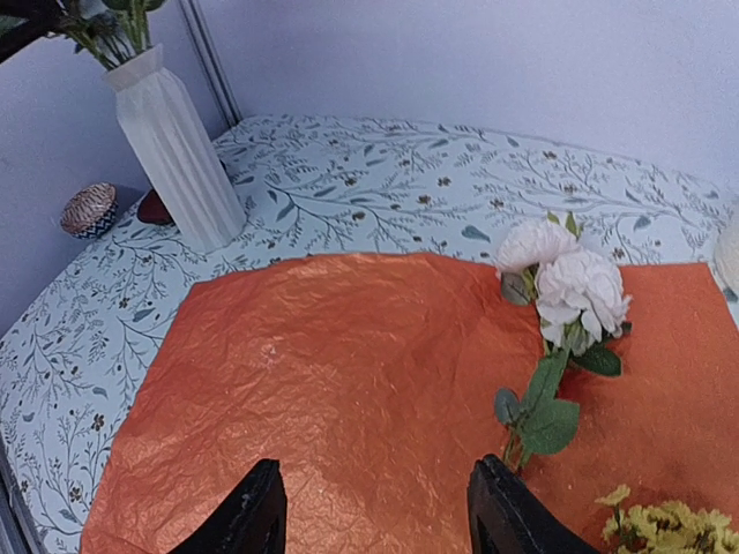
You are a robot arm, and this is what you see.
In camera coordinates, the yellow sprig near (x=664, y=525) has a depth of 15cm.
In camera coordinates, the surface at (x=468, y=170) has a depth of 45cm.
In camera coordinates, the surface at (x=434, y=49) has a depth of 46cm.
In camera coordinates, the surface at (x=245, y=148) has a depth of 64cm.
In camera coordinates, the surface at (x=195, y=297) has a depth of 39cm.
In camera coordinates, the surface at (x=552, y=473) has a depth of 21cm.
